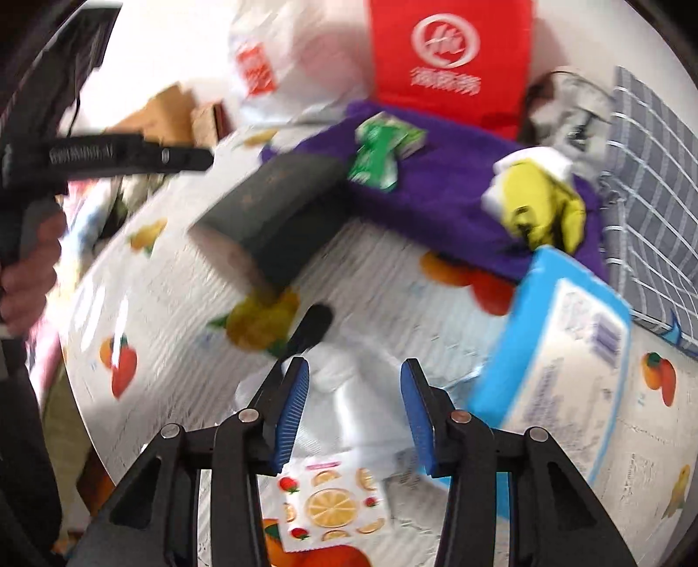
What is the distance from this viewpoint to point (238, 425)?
0.069 meters

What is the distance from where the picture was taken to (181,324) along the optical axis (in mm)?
200

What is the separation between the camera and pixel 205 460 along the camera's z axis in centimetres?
6.2

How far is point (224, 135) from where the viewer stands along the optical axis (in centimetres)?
67.4

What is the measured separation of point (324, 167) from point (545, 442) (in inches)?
8.53

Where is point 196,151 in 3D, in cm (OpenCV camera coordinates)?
(-10.0, -9.2, 13.0)

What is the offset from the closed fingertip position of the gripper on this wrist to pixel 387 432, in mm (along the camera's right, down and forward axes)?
(17, 40, 8)

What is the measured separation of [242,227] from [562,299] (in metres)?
0.203

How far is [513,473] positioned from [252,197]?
0.716ft

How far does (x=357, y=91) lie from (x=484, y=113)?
0.205m

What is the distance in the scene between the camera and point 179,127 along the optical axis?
0.624 meters

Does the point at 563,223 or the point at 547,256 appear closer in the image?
the point at 547,256

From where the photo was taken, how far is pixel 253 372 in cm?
17.5

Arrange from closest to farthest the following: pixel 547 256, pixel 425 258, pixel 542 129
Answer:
pixel 547 256, pixel 425 258, pixel 542 129

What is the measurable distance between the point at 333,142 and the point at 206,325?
25.5cm

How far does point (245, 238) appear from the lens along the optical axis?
15.8 centimetres

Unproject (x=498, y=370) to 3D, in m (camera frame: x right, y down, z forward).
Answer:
(0.066, 0.034, 0.108)

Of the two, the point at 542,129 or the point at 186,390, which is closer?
the point at 186,390

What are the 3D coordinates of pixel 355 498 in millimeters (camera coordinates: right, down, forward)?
(0, 113, 119)

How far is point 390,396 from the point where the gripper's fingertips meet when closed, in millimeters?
41

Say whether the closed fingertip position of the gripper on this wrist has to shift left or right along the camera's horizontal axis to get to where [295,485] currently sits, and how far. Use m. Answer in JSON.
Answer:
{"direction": "left", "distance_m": 0.035}

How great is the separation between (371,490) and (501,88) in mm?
445

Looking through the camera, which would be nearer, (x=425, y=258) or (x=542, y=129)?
(x=425, y=258)

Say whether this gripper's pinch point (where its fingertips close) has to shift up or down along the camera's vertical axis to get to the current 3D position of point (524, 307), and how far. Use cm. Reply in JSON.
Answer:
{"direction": "up", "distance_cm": 3.1}

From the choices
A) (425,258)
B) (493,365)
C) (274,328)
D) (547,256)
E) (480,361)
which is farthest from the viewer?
(425,258)

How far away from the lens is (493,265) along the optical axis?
0.186m

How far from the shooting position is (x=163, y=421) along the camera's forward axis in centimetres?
15.5
